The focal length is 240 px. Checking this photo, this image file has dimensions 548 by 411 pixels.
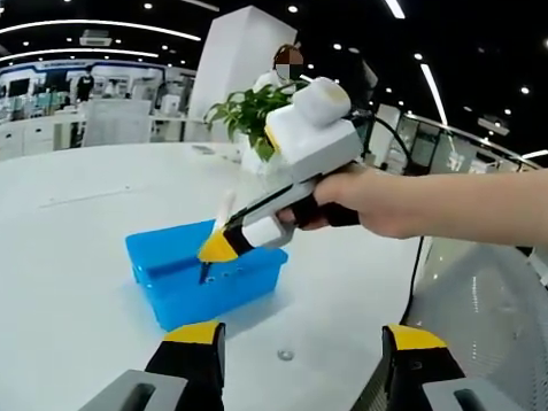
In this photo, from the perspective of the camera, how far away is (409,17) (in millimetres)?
1967

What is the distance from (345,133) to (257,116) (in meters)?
0.585

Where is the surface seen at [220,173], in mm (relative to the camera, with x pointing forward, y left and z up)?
(762, 174, 100)

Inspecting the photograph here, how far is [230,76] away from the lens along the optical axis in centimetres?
282.7

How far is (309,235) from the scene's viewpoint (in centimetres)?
47.8

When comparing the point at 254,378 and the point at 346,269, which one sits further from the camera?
the point at 346,269

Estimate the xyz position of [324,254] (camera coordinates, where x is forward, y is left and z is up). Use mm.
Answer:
(421, -90, -88)

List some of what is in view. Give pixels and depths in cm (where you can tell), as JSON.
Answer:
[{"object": "bare table", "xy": [64, 255]}, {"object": "potted plant", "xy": [248, 116], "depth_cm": 72.7}, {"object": "blue container", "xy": [207, 274]}]

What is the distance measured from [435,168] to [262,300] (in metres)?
5.616

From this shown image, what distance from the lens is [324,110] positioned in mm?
175

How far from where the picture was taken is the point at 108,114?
1.238 metres

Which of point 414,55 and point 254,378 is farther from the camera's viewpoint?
point 414,55

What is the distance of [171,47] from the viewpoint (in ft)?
13.334

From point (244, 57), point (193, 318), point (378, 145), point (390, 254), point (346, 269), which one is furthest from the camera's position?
point (378, 145)

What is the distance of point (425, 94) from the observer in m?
3.907

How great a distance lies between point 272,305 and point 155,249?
16.4 centimetres

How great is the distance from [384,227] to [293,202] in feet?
0.260

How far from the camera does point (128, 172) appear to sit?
1.995 ft
